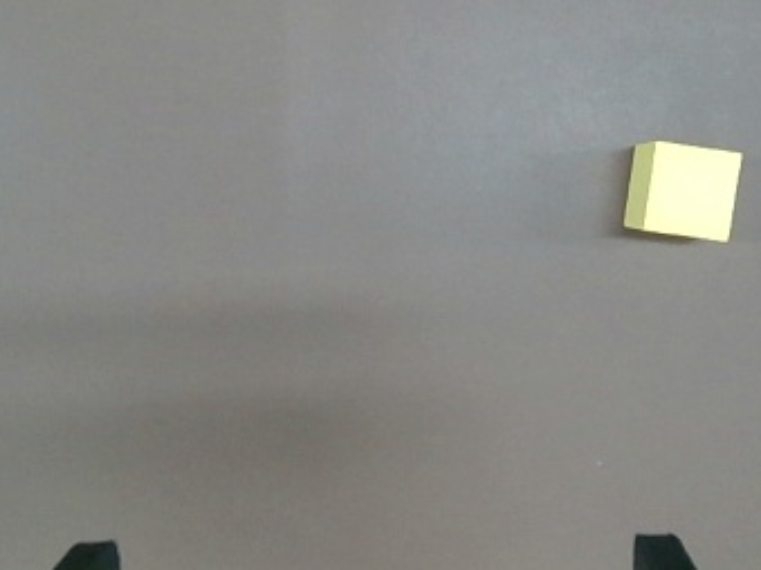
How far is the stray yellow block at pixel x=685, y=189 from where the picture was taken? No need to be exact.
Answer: 59 cm
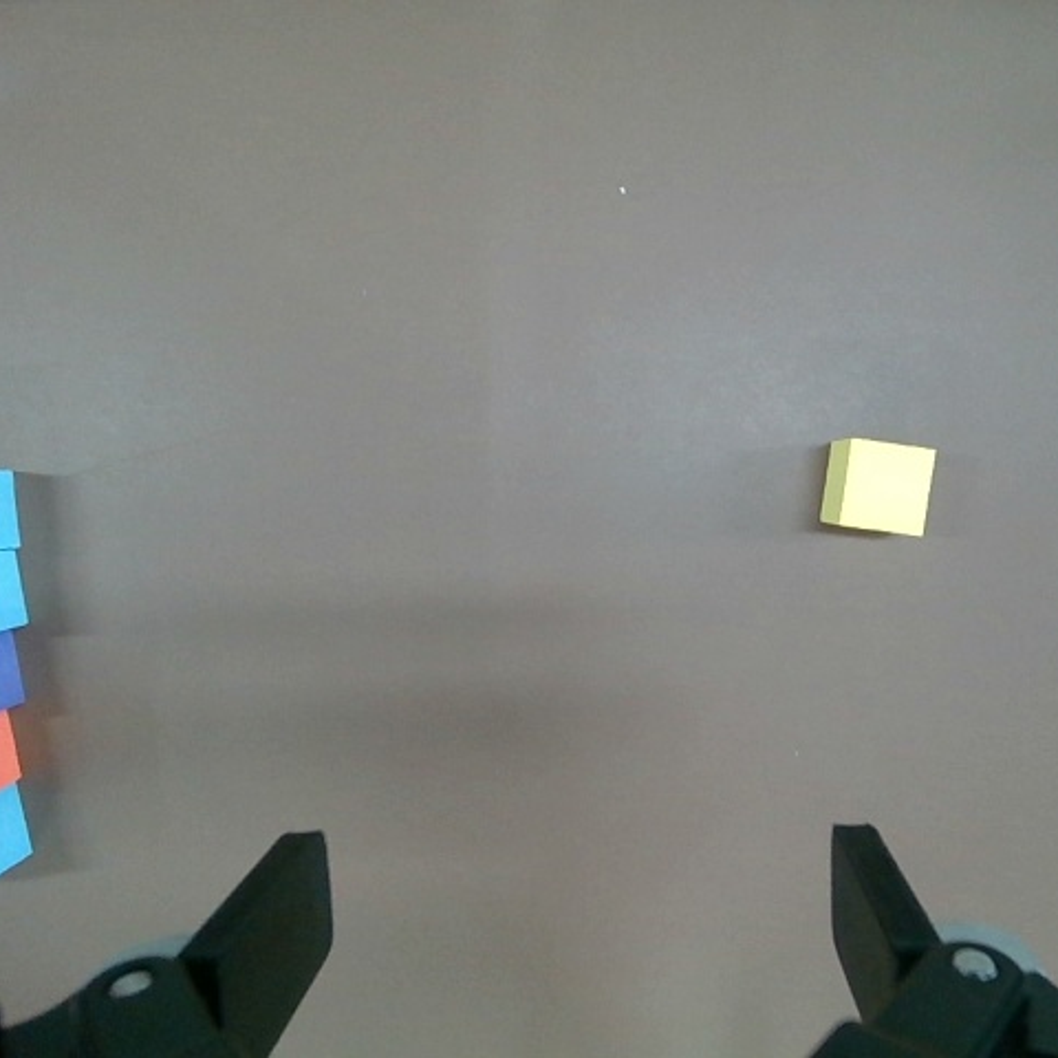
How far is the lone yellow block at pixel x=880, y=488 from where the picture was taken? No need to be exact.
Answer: 59 cm
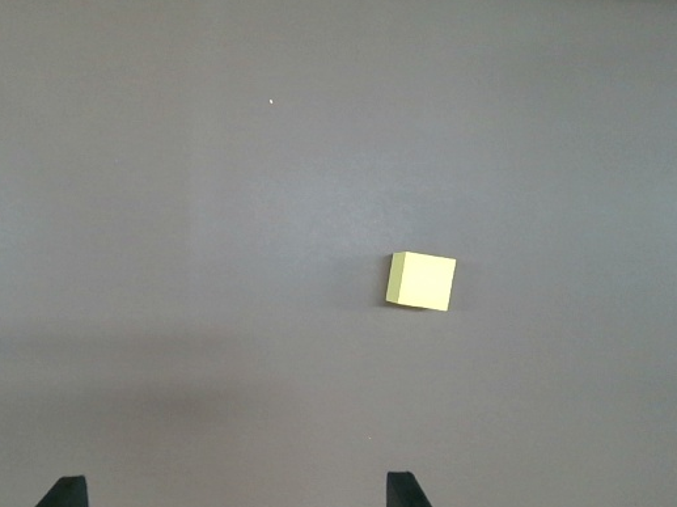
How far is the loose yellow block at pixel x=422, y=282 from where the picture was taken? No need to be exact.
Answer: 59 cm
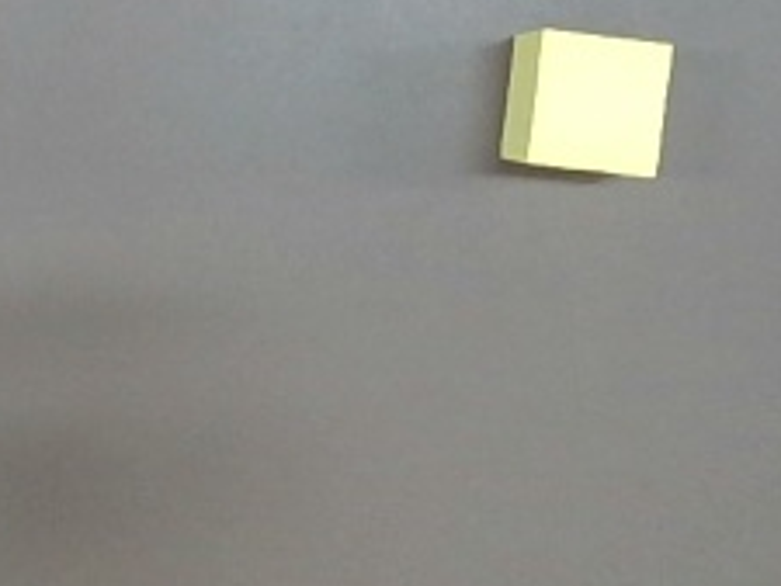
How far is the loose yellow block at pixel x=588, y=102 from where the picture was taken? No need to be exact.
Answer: 61 cm
